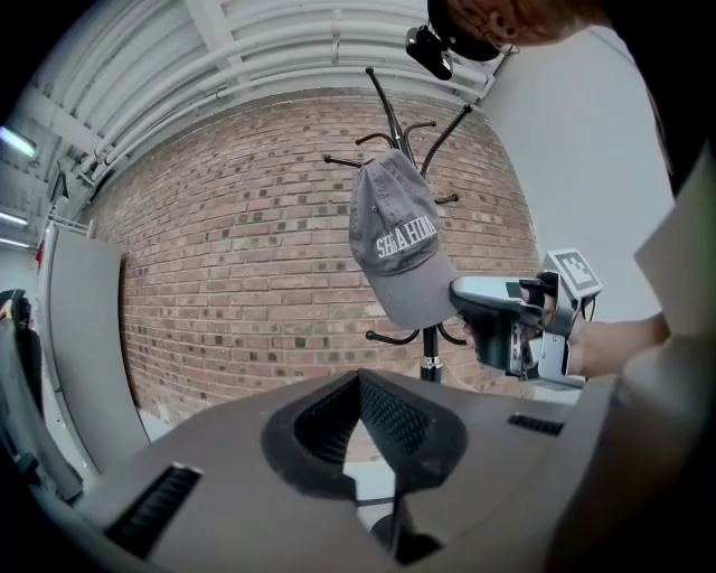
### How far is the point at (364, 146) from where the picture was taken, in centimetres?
72

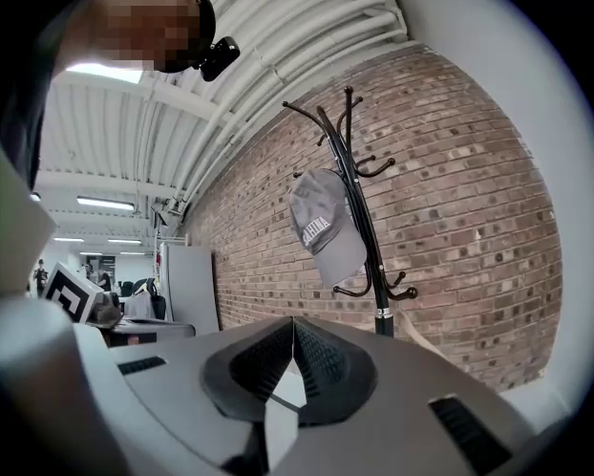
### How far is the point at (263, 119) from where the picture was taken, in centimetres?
126

